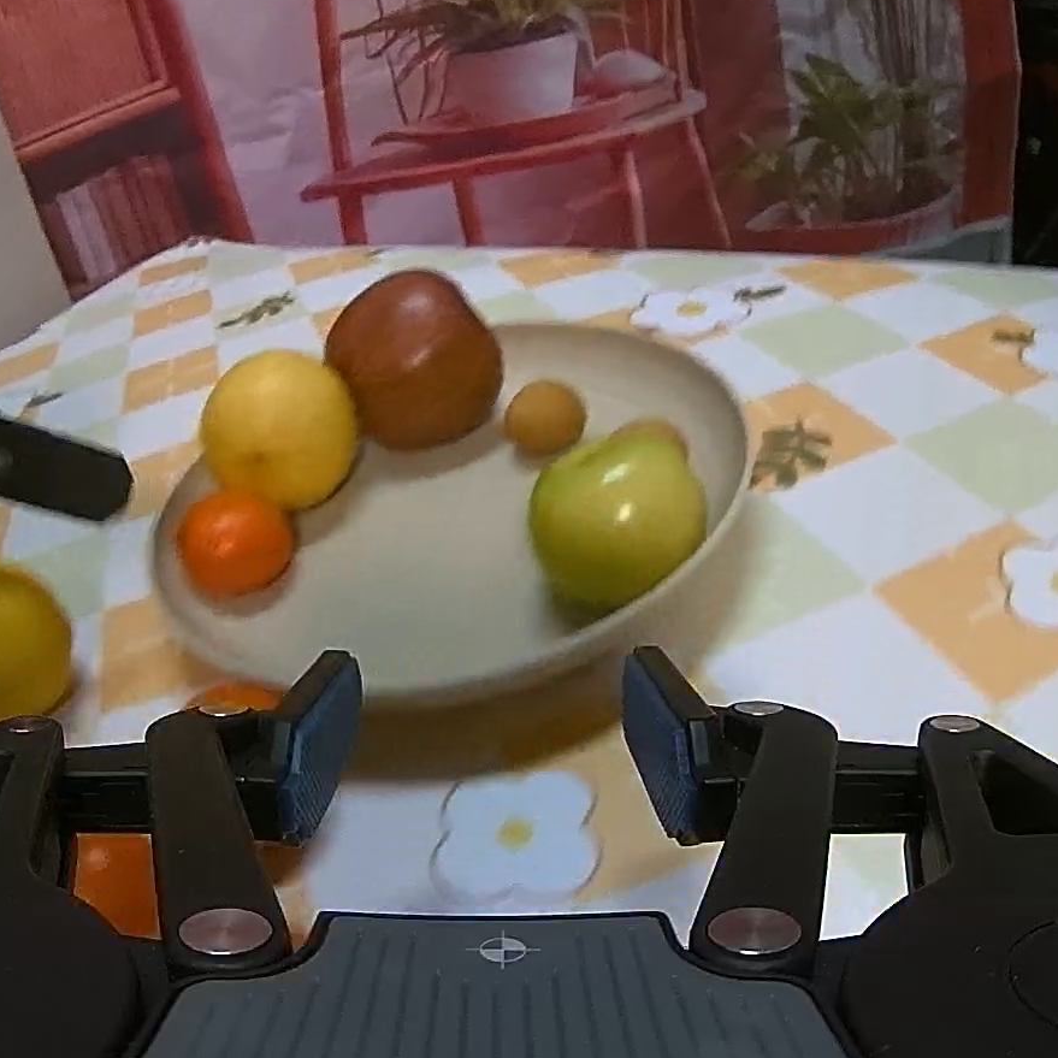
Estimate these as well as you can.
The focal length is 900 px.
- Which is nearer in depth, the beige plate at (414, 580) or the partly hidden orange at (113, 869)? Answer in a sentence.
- Of the beige plate at (414, 580) and the partly hidden orange at (113, 869), the one in front from the camera's view is the partly hidden orange.
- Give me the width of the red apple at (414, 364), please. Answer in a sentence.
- Width-wise, the red apple at (414, 364) comes in at 5.3 cm.
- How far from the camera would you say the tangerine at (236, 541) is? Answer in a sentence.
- Along the camera's viewing axis, the tangerine at (236, 541) is 26.8 cm out.
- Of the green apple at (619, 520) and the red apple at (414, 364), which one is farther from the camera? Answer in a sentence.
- Measured from the camera, the farther of the red apple at (414, 364) and the green apple at (619, 520) is the red apple.
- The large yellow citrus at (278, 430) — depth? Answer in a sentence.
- From the viewpoint of this photo, the large yellow citrus at (278, 430) is 28.4 cm away.
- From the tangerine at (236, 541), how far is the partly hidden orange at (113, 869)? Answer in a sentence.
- distance from the tangerine at (236, 541) to the partly hidden orange at (113, 869) is roughly 12.0 cm
